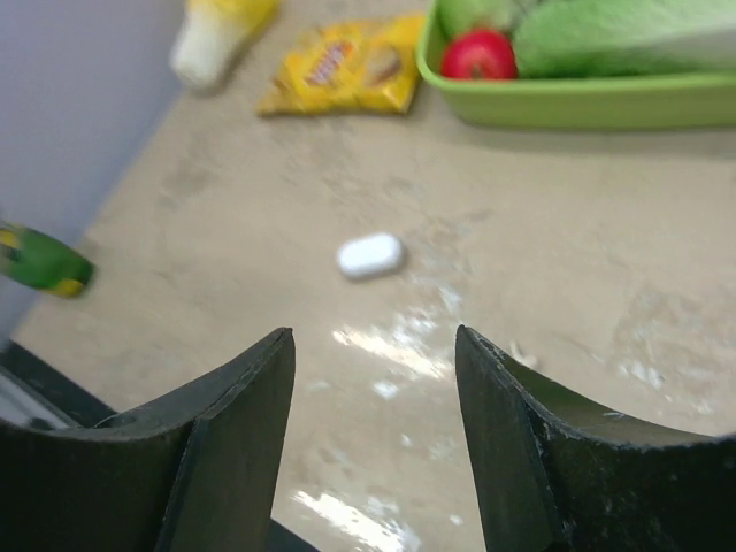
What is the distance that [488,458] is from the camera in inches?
4.09

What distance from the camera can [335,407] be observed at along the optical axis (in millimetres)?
413

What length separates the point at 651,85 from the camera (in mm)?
349

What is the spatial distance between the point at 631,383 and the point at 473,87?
28.6 centimetres

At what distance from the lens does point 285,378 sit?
0.133 m

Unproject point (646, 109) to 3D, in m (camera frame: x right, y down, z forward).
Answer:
(0.229, -0.147, 0.380)

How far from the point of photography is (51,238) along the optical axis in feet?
1.867

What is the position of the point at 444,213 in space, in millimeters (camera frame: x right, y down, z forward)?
(69, -71, 461)

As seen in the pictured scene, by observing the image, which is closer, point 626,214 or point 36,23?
point 626,214

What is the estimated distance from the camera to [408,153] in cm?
51.1

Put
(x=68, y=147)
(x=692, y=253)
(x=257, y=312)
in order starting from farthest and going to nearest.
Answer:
(x=68, y=147), (x=257, y=312), (x=692, y=253)

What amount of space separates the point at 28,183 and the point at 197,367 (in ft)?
1.297

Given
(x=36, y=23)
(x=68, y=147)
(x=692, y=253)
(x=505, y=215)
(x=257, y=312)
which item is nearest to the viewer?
(x=692, y=253)

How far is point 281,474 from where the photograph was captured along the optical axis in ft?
1.326

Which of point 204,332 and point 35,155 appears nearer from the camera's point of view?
point 204,332

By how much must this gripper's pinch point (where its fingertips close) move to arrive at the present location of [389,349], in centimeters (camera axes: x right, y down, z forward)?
(1.3, 4.3, 27.0)

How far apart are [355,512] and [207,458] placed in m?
0.335

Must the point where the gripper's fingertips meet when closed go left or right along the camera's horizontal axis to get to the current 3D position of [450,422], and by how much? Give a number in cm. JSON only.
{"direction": "right", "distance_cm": 6.2}

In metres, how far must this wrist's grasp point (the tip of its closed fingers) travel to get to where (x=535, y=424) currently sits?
0.081

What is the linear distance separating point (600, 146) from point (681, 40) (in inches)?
4.60

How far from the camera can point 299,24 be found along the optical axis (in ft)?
2.312

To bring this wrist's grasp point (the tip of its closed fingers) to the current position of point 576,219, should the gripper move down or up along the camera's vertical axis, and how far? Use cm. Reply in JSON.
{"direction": "up", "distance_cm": 7.6}

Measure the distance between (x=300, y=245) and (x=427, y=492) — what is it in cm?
28.8

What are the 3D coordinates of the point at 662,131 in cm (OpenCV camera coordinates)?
(26.4, -14.0, 41.3)

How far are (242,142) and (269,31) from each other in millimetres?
233

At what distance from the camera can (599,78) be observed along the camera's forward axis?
387 millimetres

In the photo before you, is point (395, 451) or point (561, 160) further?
point (561, 160)
